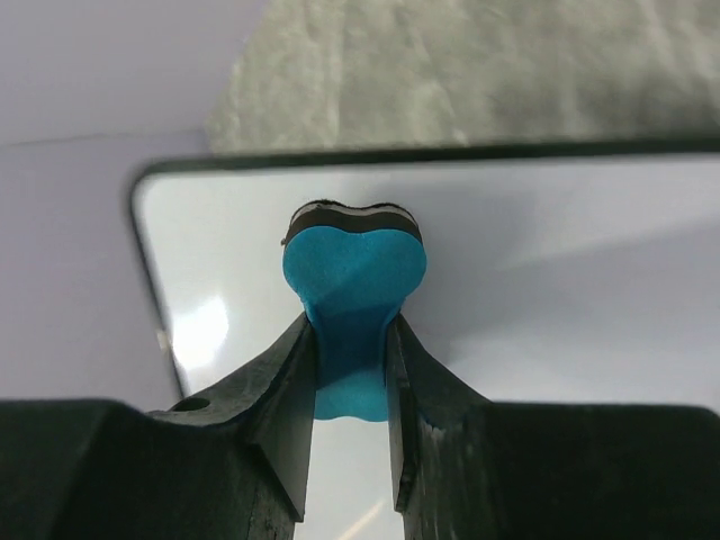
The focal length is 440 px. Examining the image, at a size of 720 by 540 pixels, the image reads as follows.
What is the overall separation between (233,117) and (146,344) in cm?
32.2

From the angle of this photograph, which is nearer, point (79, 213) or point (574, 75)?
point (574, 75)

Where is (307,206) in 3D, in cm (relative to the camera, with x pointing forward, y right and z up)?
(12.5, -1.7, 1.7)

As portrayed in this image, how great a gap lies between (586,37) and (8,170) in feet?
2.084

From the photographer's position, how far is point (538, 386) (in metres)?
0.131

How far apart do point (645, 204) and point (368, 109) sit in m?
0.213

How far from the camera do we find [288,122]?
391 mm

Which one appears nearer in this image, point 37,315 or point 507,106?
point 507,106

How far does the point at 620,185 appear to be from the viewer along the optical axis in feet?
0.350

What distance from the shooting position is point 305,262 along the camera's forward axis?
11.5cm

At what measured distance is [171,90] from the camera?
0.493 m

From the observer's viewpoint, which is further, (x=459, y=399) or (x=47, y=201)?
(x=47, y=201)

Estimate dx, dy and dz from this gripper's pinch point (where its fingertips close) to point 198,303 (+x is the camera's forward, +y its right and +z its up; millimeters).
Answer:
(5, -54, 6)

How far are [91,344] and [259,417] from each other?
1.966 ft

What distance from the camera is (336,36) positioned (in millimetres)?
295

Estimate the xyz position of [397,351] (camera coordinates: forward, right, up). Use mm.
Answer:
(107, 7, -20)

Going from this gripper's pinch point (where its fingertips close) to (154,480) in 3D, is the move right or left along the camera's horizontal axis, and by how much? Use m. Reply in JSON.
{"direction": "left", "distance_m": 0.016}

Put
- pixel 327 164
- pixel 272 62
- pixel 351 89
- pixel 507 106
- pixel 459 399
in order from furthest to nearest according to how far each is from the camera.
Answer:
pixel 272 62
pixel 351 89
pixel 507 106
pixel 327 164
pixel 459 399

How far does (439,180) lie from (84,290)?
1.922 feet

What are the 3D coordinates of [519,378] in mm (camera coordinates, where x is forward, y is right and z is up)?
(132, 45, -33)

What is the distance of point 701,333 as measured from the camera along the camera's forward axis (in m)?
0.110

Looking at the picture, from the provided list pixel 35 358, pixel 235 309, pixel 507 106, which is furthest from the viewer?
pixel 35 358

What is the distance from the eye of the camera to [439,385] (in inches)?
3.38

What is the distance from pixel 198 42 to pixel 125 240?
29.9 cm

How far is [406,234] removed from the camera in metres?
0.113

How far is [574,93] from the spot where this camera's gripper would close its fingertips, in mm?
124

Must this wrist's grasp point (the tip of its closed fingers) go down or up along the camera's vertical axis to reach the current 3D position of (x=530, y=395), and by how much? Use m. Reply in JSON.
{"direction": "down", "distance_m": 0.020}
